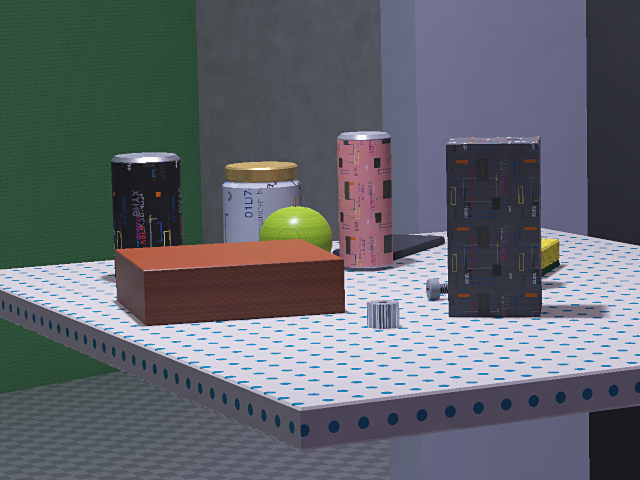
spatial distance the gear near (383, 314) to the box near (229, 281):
0.14 meters
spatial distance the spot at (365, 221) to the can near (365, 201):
0.02 meters
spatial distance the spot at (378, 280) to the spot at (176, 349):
0.39 meters
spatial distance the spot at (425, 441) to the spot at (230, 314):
1.67 meters
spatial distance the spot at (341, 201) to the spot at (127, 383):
3.53 meters
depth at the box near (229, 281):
1.78 meters
